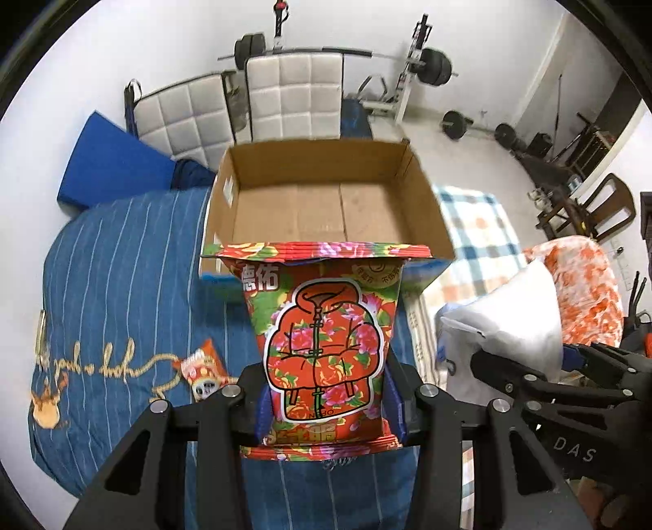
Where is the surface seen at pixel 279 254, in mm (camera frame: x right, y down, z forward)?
(-16, -7, 83)

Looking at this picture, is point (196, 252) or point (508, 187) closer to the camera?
point (196, 252)

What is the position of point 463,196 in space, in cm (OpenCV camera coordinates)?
(32.7, -19.2, 51.6)

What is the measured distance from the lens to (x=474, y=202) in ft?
1.68

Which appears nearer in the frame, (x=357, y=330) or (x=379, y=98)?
(x=357, y=330)

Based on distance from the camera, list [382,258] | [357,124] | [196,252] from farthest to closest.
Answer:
[357,124] > [196,252] > [382,258]

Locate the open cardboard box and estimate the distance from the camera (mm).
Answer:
[428,216], 372 mm

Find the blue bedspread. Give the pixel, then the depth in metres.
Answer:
(122,285), 0.355 metres

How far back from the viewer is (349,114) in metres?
1.51

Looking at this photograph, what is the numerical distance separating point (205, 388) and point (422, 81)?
2083mm

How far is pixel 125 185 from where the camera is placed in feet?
1.80

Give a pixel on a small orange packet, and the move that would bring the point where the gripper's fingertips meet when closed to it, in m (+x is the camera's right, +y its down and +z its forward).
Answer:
(204, 369), offset (-0.164, 0.090, 0.158)

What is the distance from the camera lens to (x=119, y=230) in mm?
392

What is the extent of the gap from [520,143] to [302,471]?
125.44 inches

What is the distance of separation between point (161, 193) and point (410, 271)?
0.53 metres

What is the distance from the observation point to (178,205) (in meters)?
0.44

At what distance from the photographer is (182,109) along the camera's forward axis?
2.099 ft

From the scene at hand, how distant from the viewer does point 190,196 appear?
1.492 feet

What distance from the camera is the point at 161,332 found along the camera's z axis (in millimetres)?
341

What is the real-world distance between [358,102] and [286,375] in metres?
2.09

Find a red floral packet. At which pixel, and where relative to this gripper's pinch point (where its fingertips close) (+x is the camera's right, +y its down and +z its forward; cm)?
(324, 347), offset (-0.1, -0.8, -4.0)
